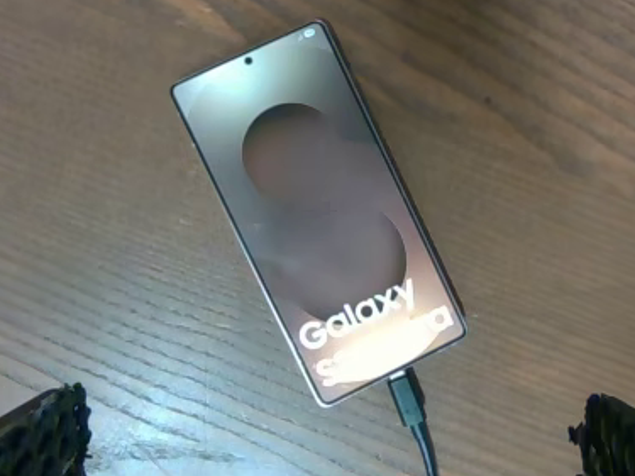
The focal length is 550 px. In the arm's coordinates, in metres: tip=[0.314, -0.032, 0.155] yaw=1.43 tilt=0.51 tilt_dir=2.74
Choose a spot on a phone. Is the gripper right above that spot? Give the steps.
Phone: pixel (339, 251)
Spot straight below the gripper: (294, 317)
Offset right in the picture ≈ 0.020 m
Offset up in the picture ≈ 0.030 m
Picture right, in the arm's axes = (cos(yaw), sin(yaw)) = (cos(1.43), sin(1.43)) = (0.140, 0.990)
Picture up, in the arm's axes = (-sin(yaw), cos(yaw)) = (-0.990, 0.140)
Move = offset right · picture right + offset up · picture up = 0.020 · (0.140, 0.990) + 0.030 · (-0.990, 0.140) = (-0.027, 0.024) m
Target = tip + move = (0.314, -0.032) + (-0.027, 0.024) = (0.287, -0.008) m
Length of the move = √((-0.027)² + 0.024²) = 0.036 m
Lined up (within 0.02 m)? 0.036 ≥ 0.02, so no
